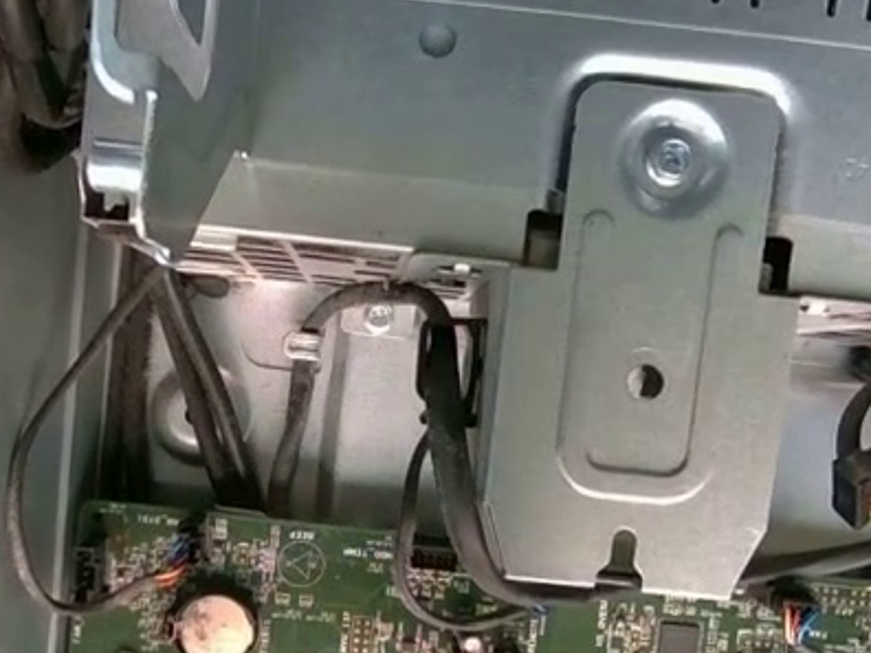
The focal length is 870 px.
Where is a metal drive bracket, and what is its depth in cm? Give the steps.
Pixel: (636, 357)
Endpoints: (618, 563), (665, 86)
Size in pixels = √((665 − 618)² + (563 − 86)²) = 479 px
True size ≈ 7.9 cm
Depth = focal length × true size / size in pixels = 870 × 7.9 / 479 = 14.3 cm
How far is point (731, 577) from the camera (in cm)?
14.7
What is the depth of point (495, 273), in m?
0.149
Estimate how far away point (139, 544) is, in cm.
23.2
